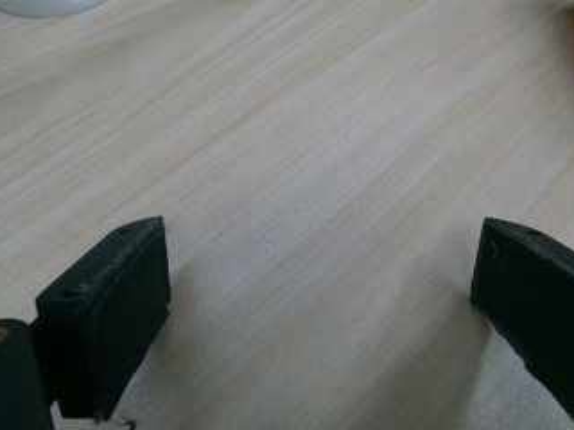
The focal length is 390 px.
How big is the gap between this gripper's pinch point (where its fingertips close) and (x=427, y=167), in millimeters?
43

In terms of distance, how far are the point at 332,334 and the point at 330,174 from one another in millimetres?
48

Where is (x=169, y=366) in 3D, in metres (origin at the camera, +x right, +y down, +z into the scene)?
(-0.029, 0.037, 0.095)

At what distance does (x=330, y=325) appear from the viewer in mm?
100

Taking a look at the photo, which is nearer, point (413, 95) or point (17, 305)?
point (17, 305)

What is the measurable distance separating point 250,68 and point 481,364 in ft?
0.393

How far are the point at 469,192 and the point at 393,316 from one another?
0.154 feet

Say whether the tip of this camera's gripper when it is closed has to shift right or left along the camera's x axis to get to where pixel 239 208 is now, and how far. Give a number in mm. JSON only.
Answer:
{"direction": "left", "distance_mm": 24}

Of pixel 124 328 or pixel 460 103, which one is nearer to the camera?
pixel 124 328

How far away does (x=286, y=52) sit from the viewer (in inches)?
5.82

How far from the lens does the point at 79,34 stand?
15.2 centimetres

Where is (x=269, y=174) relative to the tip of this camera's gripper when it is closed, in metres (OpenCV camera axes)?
(-0.015, -0.020, 0.008)

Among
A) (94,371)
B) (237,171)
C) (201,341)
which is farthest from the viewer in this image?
(237,171)

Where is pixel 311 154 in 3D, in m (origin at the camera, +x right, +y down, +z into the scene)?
(0.008, -0.019, 0.125)

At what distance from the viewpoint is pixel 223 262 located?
0.108 meters

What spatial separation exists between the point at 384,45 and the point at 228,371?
12.9 cm

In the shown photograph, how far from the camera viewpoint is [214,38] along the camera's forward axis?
0.152 metres

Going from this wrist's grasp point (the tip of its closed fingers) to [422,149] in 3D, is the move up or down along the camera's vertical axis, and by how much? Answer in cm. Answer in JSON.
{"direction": "up", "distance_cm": 2.9}

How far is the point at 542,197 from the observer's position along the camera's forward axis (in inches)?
4.63

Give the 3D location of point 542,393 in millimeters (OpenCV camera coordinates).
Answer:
(60, 42, 91)

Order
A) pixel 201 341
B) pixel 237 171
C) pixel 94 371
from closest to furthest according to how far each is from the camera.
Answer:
pixel 94 371 → pixel 201 341 → pixel 237 171

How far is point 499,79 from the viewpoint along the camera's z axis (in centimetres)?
14.2

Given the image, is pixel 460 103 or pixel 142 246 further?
pixel 460 103

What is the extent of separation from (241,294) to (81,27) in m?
0.129

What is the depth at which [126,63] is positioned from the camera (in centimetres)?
14.5

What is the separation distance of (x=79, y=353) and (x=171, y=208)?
60 mm

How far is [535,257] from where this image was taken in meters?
0.073
